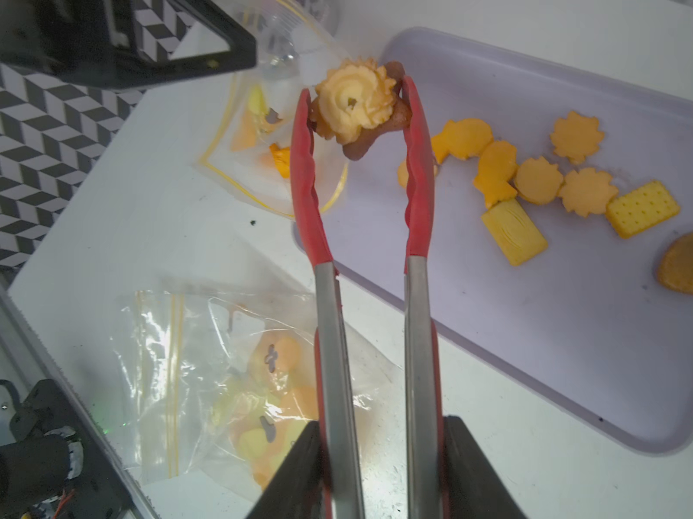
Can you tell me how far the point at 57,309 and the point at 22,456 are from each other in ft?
0.554

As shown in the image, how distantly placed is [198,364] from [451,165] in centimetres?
33.2

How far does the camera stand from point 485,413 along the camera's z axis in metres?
0.239

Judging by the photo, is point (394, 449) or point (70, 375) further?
point (70, 375)

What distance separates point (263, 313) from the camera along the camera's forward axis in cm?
31.3

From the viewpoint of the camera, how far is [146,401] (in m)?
0.331

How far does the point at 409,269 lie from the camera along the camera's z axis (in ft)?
0.304

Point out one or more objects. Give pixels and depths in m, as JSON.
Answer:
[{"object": "swirl cookie", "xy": [354, 105], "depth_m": 0.125}]

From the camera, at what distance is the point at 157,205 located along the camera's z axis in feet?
1.286

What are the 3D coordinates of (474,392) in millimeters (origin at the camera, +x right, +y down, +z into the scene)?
(111, 108, 244)

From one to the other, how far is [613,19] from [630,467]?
1.216 ft

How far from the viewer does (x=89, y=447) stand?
333 millimetres

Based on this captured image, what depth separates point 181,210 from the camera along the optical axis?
379 mm

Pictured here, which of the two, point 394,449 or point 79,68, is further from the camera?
point 394,449

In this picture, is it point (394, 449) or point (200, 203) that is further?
point (200, 203)

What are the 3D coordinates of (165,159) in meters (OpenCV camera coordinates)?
(-0.244, -0.125, 0.407)

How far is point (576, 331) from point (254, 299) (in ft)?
0.996

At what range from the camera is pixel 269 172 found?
352 millimetres
